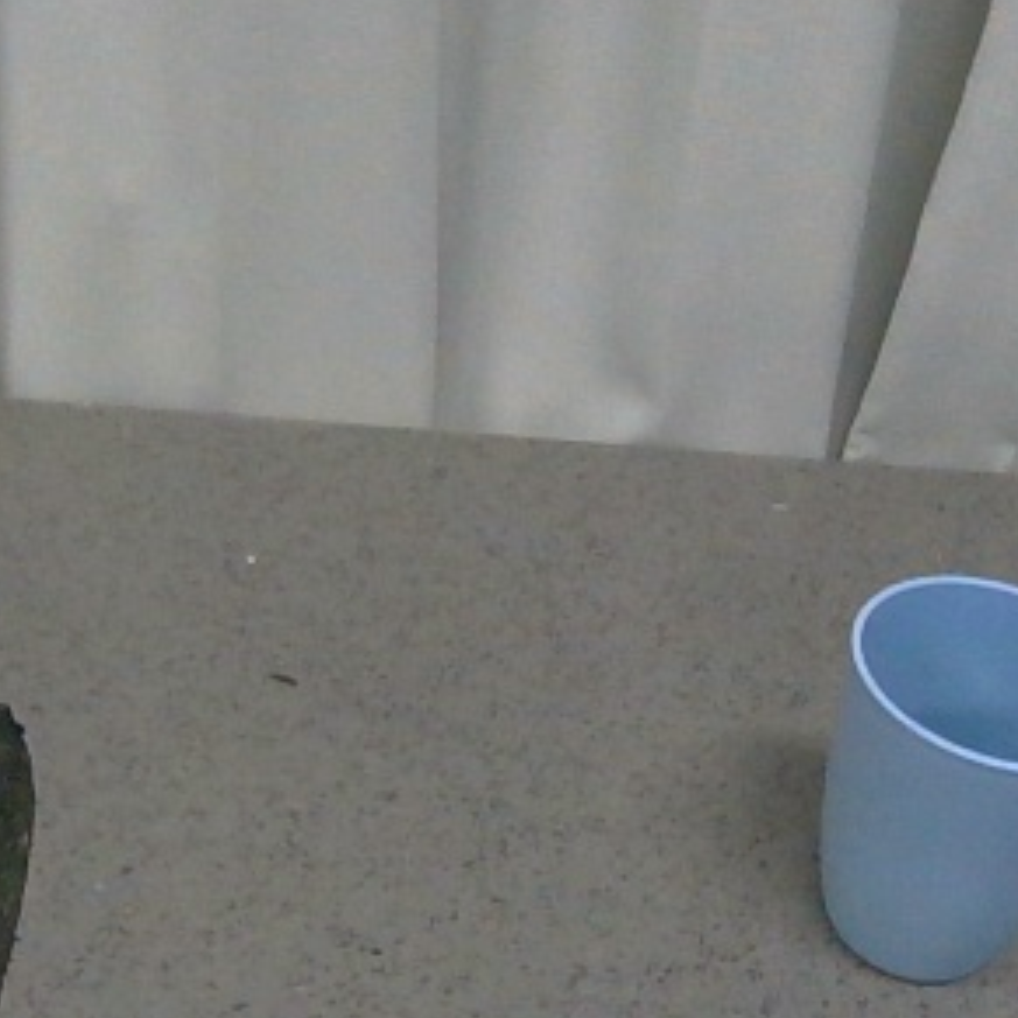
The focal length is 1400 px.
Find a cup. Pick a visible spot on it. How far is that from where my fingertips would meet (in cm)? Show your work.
Where the fingertips would meet: pixel (597, 798), depth ≈ 10.2 cm
Cup: pixel (991, 711), depth ≈ 42.7 cm
Forward = object depth − fingertip depth = 42.7 − 10.2 = 32.5 cm
Right of the fingertips ≈ 14.9 cm
Down from the fingertips ≈ 4.2 cm
Total distance = √(forward² + right² + down²) = √(32.5² + 14.9² + 4.2²) = 36.0 cm
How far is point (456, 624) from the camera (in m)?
0.55
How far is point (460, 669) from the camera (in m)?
0.52
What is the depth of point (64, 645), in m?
0.52
